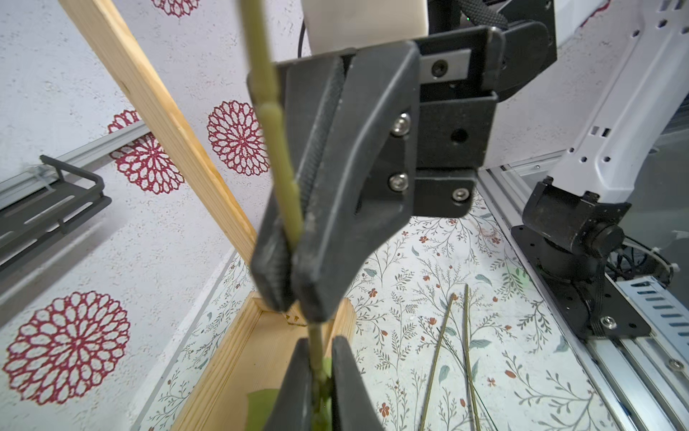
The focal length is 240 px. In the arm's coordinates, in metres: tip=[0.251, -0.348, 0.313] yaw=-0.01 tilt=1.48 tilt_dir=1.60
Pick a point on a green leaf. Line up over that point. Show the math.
Green leaf: at (477, 343)
Spot straight below the gripper: below the image
Error right in the image ~ 0.114 m
Error up in the image ~ 0.146 m
Image right, in the arm's axes = (cos(yaw), sin(yaw)) = (cos(-0.01), sin(-0.01)) = (1.000, -0.010)
Image up, in the arm's axes = (-sin(yaw), cos(yaw)) = (0.010, 1.000)
Move = error right * image right + error up * image up = 0.114 * (1.000, -0.010) + 0.146 * (0.010, 1.000) = (0.115, 0.145) m
Target = tip + move = (0.251, -0.348) + (0.115, 0.145) = (0.366, -0.203) m
Length of the move = sqrt(0.115**2 + 0.145**2) = 0.185 m
Lined up before the move (within 0.02 m)? 0.185 >= 0.02, so no
